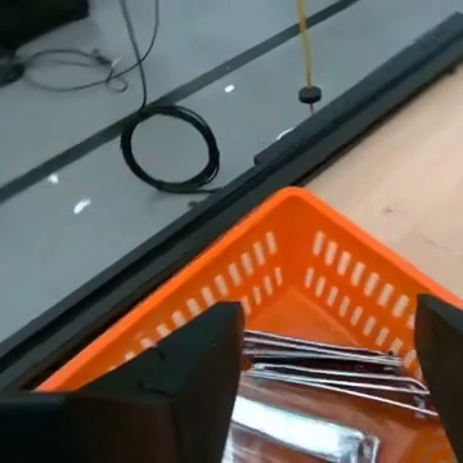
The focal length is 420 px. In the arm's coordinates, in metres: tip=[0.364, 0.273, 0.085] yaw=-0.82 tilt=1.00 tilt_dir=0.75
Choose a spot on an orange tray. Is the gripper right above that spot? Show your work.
Orange tray: at (324, 287)
Going straight down, the gripper lands at: (313, 401)
Offset right in the picture ≈ 0.005 m
Offset up in the picture ≈ 0.046 m
Picture right, in the arm's axes = (cos(yaw), sin(yaw)) = (cos(-0.82), sin(-0.82)) = (0.682, -0.731)
Picture up, in the arm's axes = (-sin(yaw), cos(yaw)) = (0.731, 0.682)
Move = offset right × picture right + offset up × picture up = 0.005 × (0.682, -0.731) + 0.046 × (0.731, 0.682) = (0.037, 0.028) m
Target = tip + move = (0.364, 0.273) + (0.037, 0.028) = (0.401, 0.301) m
Length of the move = √(0.037² + 0.028²) = 0.046 m
Lined up (within 0.02 m)? 0.046 ≥ 0.02, so no
